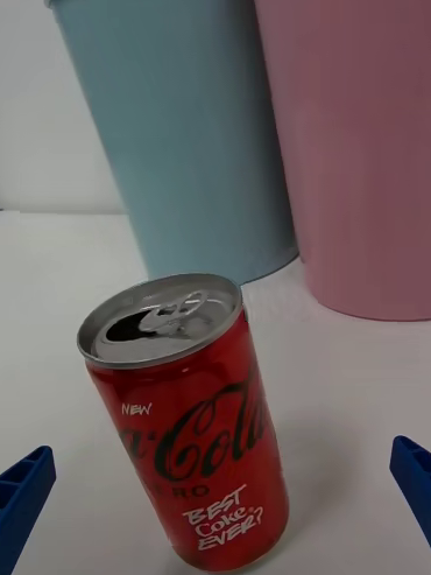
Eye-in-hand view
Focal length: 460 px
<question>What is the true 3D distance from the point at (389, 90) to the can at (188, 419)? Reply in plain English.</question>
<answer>A straight line from the point at (389, 90) to the can at (188, 419) would be 19.1 cm long.</answer>
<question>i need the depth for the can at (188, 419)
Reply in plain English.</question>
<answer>In this image, the depth of the can at (188, 419) is roughly 12.8 cm.</answer>
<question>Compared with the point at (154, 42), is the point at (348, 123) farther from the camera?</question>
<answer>No</answer>
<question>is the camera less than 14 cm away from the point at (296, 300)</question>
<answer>No</answer>
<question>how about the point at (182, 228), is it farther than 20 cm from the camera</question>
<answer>Yes</answer>
